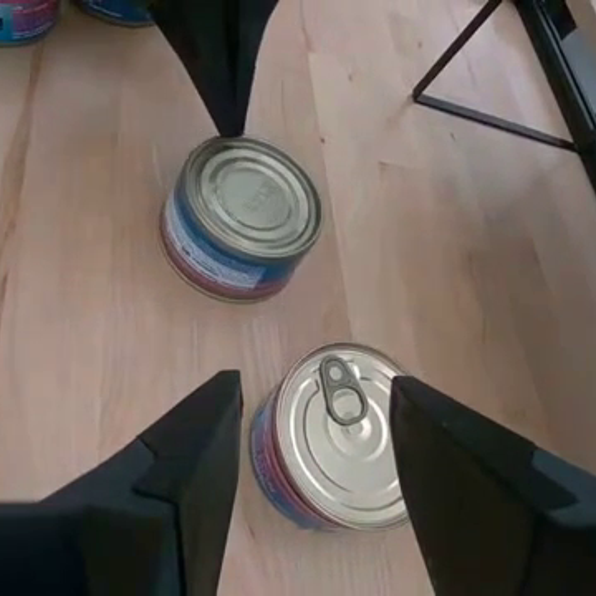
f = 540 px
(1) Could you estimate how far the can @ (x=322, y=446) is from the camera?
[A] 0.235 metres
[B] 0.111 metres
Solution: [A]
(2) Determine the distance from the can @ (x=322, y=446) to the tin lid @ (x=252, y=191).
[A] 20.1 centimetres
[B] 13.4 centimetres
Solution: [B]
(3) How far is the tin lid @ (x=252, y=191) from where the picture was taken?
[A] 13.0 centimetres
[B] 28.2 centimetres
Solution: [B]
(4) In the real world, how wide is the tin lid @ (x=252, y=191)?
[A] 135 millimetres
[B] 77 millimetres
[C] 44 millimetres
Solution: [B]
